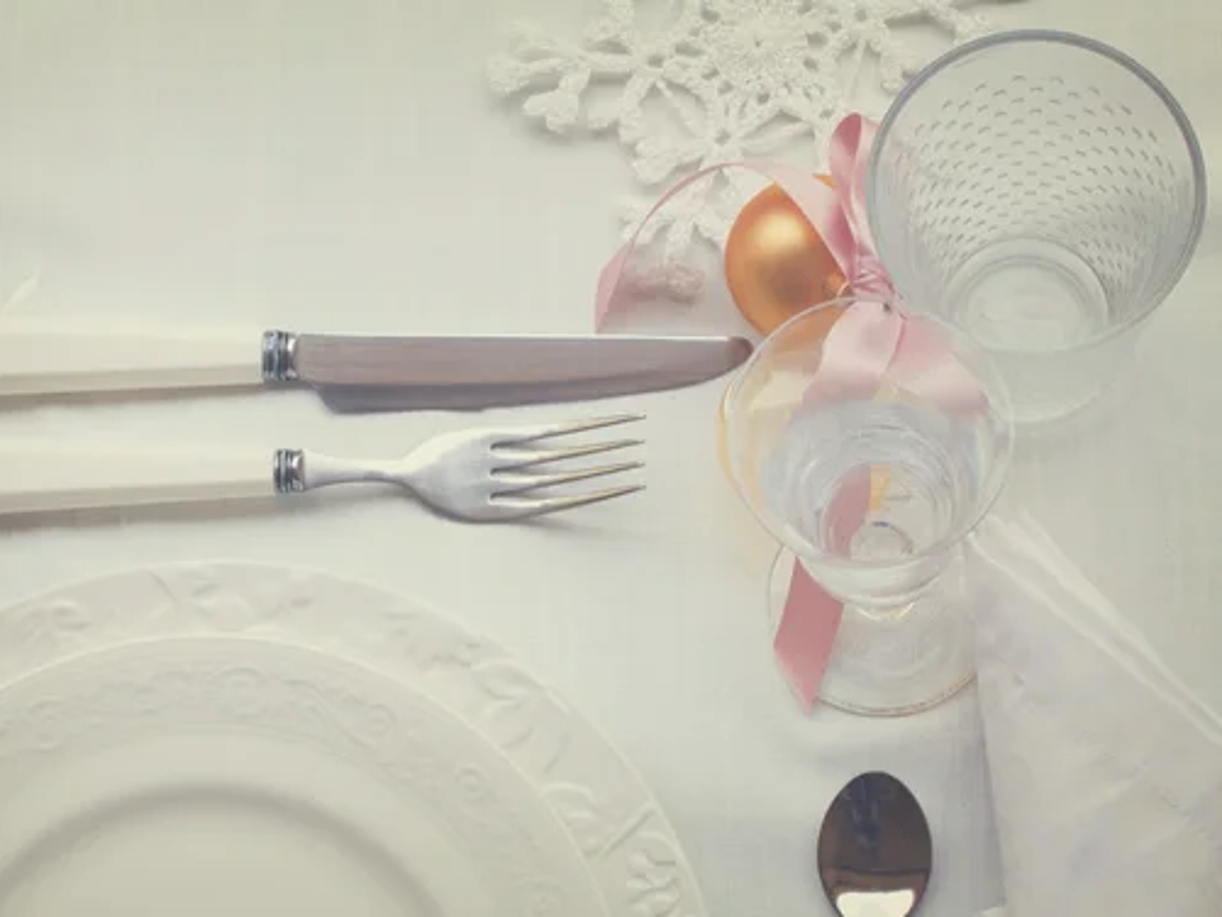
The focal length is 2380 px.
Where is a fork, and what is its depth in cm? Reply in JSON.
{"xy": [262, 474], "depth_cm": 63.9}
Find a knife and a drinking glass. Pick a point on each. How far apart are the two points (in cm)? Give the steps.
Knife: at (301, 362), depth ≈ 64.9 cm
Drinking glass: at (896, 503), depth ≈ 63.6 cm
Offset across the image ≈ 16.5 cm
Depth offset = 64.9 - 63.6 = 1.3 cm
Distance = √(offset across the image² + depth offset²) = √(16.5² + 1.3²) = 16.6 cm
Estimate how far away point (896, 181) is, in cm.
62.9
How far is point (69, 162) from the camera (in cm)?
68.2
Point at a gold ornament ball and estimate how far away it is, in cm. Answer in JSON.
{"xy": [779, 262], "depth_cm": 63.6}
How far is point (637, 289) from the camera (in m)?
0.660
